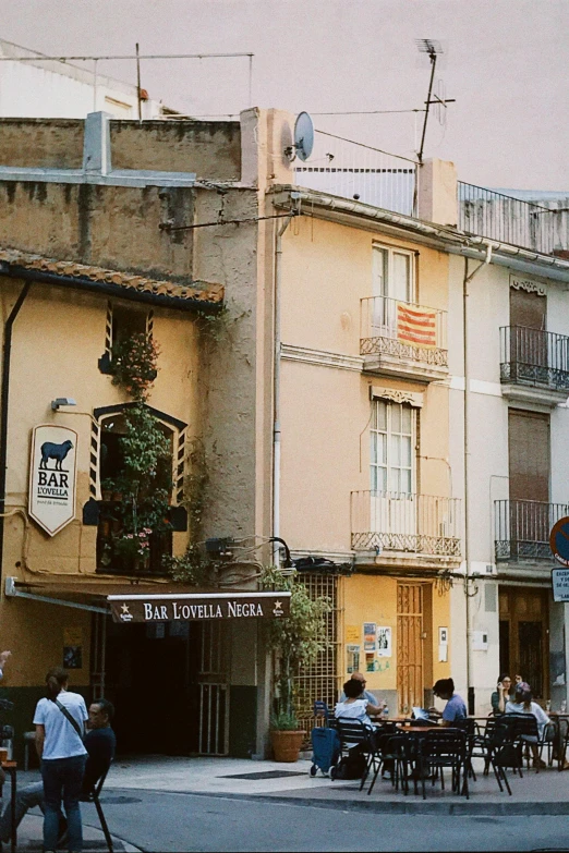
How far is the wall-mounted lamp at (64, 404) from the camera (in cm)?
2104.7
